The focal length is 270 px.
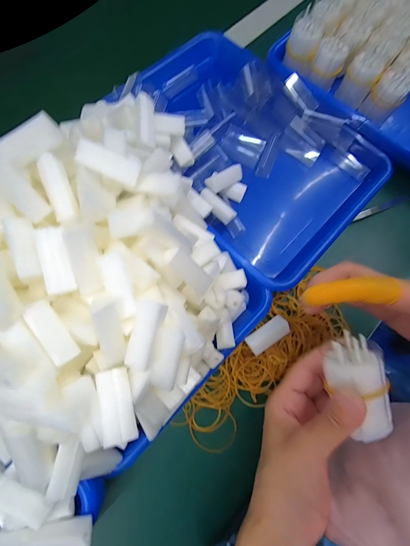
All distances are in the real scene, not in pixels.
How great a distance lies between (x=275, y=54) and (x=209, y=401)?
1.486 ft

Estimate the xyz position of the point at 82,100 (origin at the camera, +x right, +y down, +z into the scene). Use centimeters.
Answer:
(-30.5, -42.9, 67.1)

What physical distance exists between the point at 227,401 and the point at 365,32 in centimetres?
48.2

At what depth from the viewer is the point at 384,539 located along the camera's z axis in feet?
0.57

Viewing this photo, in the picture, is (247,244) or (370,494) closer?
(370,494)

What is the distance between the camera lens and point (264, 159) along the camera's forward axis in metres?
0.36

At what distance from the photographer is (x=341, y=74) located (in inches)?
15.03

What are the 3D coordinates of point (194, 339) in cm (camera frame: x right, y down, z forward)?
(-0.8, 4.8, 19.7)

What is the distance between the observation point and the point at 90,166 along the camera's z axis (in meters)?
0.20

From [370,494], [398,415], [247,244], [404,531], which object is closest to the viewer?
[404,531]

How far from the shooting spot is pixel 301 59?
0.36m

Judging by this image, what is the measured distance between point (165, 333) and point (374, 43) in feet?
1.43

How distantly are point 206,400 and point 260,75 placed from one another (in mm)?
419

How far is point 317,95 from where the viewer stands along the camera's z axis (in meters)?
0.36

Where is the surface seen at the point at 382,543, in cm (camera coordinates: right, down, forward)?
(11.4, 17.3, 17.3)

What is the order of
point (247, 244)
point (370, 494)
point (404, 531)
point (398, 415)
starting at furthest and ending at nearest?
1. point (247, 244)
2. point (398, 415)
3. point (370, 494)
4. point (404, 531)

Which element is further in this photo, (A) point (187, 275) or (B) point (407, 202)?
(B) point (407, 202)

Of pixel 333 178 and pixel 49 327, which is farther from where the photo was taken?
pixel 333 178

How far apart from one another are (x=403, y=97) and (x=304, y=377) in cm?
36.5

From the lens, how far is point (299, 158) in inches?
14.57

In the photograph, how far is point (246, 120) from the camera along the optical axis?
0.37 meters

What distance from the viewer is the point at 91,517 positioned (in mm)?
207

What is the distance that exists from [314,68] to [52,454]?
0.50 m
